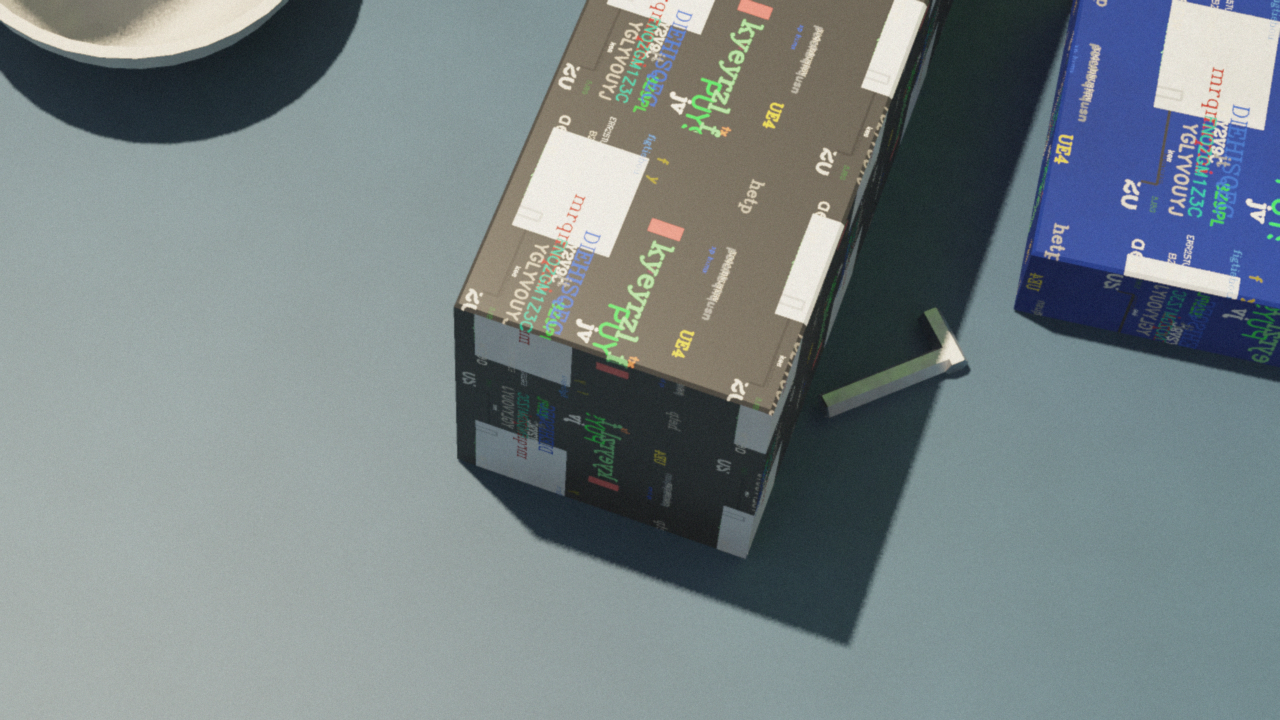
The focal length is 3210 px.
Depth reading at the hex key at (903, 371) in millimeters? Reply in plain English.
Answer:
That's 733 mm.
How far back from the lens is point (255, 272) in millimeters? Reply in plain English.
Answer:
743 mm or so.
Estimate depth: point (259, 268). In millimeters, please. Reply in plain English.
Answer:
About 744 mm.
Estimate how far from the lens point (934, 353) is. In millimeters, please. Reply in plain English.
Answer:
The camera is 736 mm from point (934, 353).
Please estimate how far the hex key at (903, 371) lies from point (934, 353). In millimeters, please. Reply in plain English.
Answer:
They're about 9 mm apart.
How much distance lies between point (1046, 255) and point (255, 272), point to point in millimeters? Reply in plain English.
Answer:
182 mm or so.
